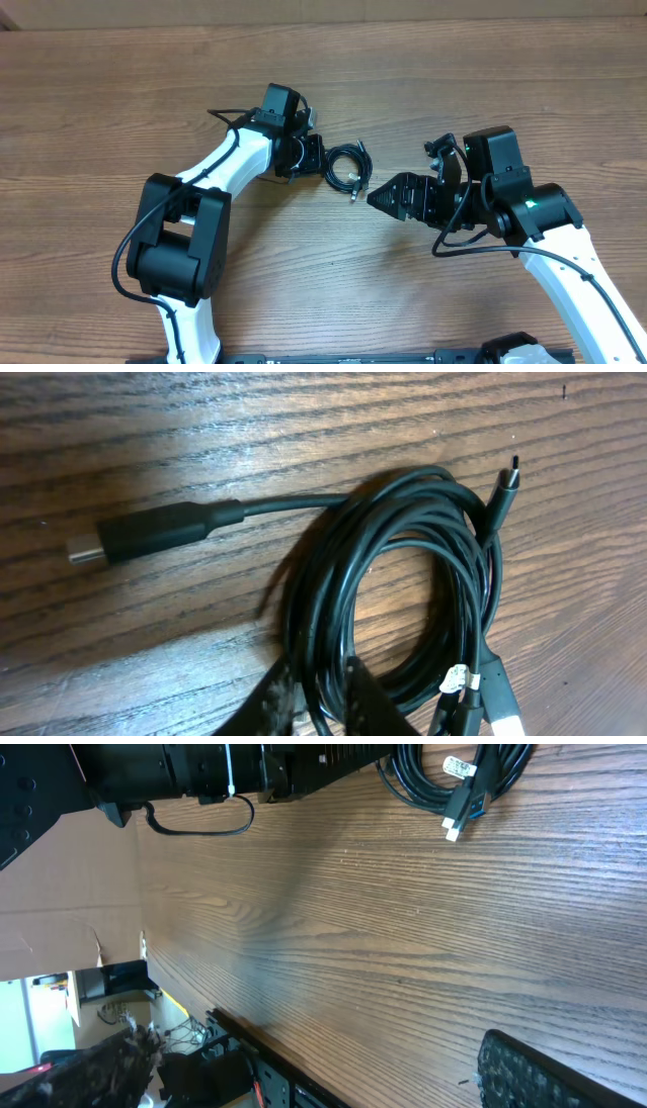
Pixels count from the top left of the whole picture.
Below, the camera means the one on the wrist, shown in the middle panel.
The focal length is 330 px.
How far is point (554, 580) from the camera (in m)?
0.212
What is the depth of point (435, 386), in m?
0.125
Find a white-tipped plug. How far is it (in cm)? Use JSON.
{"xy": [505, 715], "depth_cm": 13.2}
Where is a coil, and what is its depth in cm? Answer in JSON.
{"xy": [405, 574], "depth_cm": 14.2}
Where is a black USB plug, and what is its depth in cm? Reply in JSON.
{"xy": [133, 538], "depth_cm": 7.8}
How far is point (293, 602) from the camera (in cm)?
11.0
